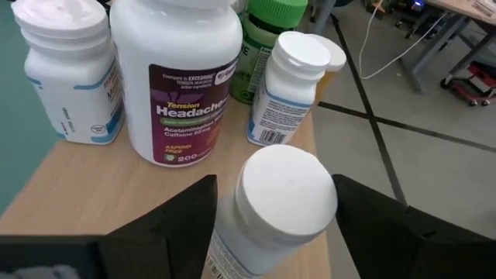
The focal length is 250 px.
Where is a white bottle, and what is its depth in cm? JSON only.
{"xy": [298, 61], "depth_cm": 15.9}
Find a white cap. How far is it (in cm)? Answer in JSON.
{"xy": [338, 55], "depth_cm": 22.2}
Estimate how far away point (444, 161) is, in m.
1.936
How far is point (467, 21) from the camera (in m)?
2.428
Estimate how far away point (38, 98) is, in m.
0.348
